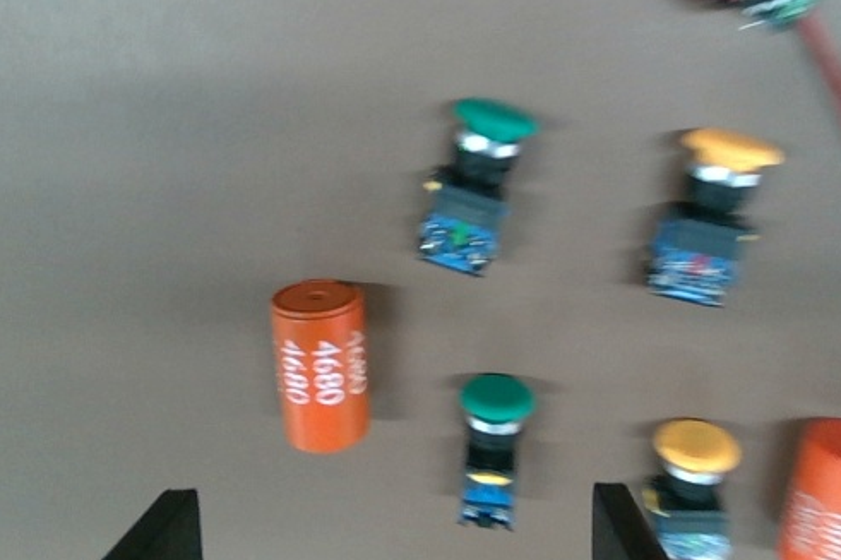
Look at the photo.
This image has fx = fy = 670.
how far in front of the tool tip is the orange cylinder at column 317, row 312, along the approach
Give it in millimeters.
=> 160 mm
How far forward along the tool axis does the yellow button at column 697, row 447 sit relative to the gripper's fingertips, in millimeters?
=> 176 mm
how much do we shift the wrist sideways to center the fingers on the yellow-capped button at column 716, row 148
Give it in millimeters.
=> Right 131 mm
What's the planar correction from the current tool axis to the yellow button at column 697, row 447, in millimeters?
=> Right 143 mm, down 56 mm
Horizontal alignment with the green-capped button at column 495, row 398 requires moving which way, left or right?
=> Right
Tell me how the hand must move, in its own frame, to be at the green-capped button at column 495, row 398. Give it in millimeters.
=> Right 38 mm, down 31 mm, forward 181 mm
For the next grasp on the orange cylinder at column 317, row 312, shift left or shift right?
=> Left
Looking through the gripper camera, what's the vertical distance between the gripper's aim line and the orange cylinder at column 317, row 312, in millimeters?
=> Up 18 mm
